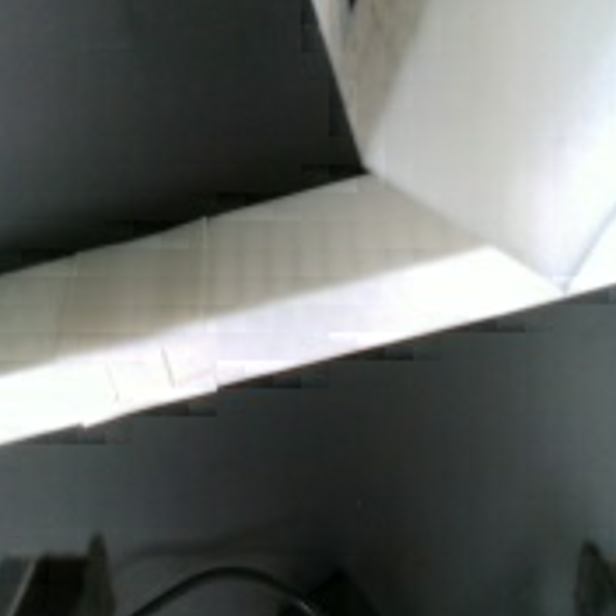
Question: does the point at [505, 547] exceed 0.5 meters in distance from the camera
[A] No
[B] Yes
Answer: A

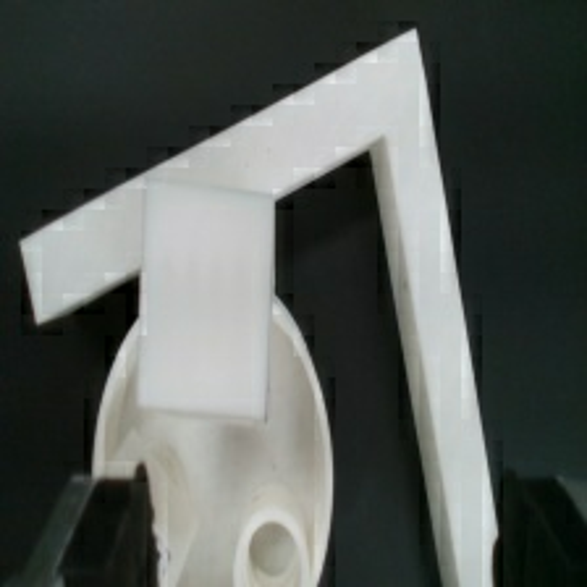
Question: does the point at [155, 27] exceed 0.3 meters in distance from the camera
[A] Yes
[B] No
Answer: B

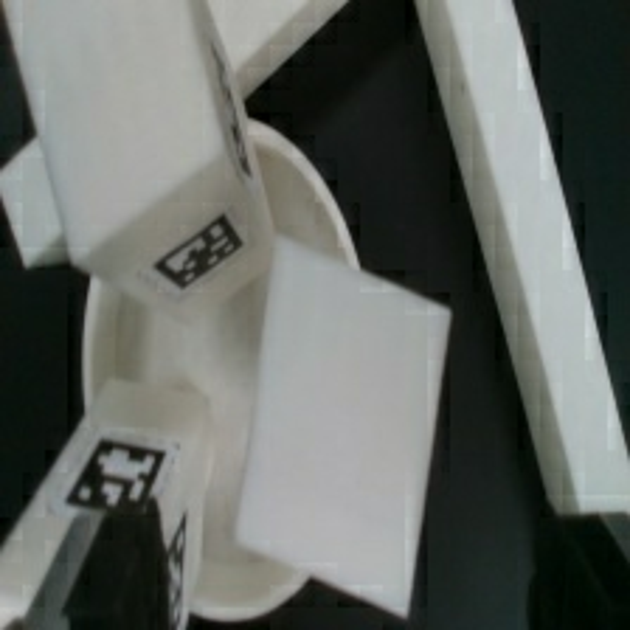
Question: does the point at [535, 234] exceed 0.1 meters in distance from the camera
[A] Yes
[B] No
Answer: A

